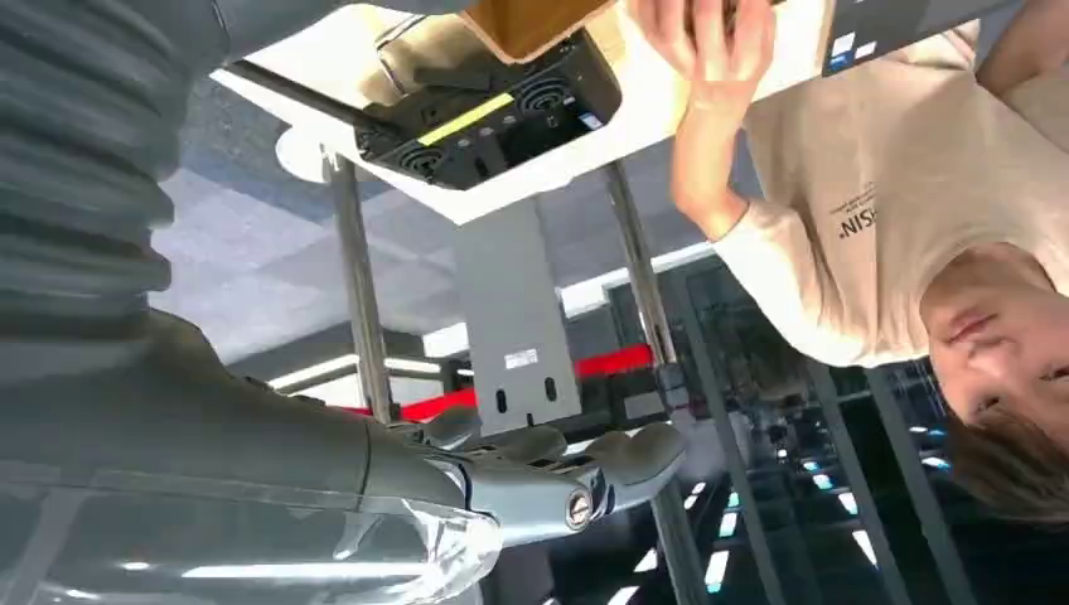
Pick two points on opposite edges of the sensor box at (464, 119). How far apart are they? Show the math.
Physical span ≈ 18.7 cm
Endpoints: (370, 162), (602, 57)
Span in pixels = √((602 - 370)² + (162 - 57)²) = 255 px
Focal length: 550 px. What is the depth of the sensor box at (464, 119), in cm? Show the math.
Depth = focal length × physical span / span in pixels = 550 × 18.7 / 255 = 40.3 cm
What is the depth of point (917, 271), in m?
0.667
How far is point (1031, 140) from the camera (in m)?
0.662
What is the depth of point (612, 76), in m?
0.434
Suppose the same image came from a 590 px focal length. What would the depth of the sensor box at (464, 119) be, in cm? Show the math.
Depth = focal length × physical span / span in pixels = 590 × 18.7 / 255 = 43.3 cm
